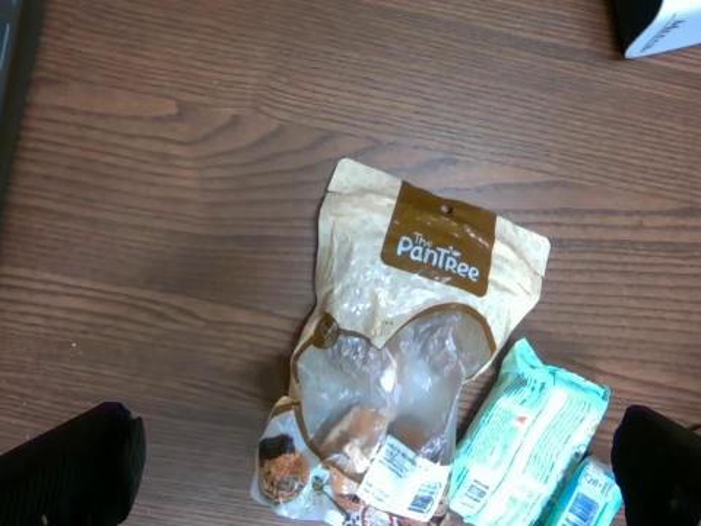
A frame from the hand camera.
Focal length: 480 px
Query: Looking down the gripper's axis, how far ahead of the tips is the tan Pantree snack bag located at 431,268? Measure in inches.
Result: About 7.3 inches.
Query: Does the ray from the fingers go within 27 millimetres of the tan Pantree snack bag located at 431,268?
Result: No.
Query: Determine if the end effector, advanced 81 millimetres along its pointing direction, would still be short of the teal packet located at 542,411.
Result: Yes.
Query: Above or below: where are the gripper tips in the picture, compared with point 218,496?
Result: In the picture, the gripper tips are above point 218,496.
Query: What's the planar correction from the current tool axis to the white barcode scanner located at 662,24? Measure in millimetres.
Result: You'd move 182 millimetres right and 78 millimetres up.
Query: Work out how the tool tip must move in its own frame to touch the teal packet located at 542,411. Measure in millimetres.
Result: It's 113 millimetres right, 143 millimetres down and 158 millimetres forward.
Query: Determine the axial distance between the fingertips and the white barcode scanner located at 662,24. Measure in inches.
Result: Around 9.9 inches forward.
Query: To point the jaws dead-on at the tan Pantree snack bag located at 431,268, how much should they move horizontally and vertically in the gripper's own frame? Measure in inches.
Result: You'd move 1.6 inches right and 2.2 inches down.
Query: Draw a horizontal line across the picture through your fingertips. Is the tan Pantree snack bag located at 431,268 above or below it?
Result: The tan Pantree snack bag located at 431,268 appears above the fingertips in the picture.
